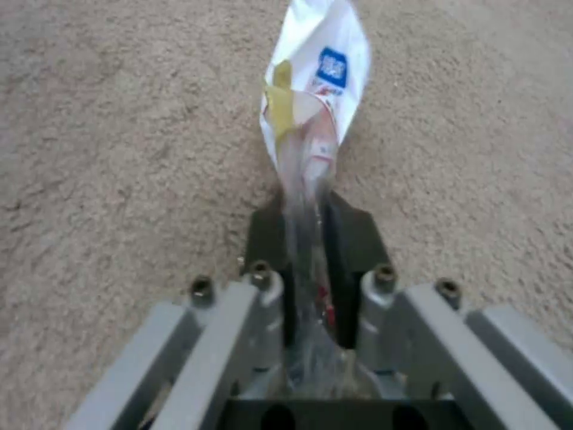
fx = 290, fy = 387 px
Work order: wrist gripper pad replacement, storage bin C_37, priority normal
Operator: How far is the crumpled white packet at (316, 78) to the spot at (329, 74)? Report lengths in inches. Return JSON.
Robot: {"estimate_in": 0.2}
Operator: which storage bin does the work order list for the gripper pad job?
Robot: Bin C_37
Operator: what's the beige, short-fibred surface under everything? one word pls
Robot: Carpet
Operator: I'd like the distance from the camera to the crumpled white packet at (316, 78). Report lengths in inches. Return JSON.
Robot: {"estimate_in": 5.3}
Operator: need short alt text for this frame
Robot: Gripper holding a plastic wrapper over carpet
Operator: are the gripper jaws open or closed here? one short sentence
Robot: The gripper is closed on the wrapper.
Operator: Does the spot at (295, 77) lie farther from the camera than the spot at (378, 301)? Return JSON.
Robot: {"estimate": true}
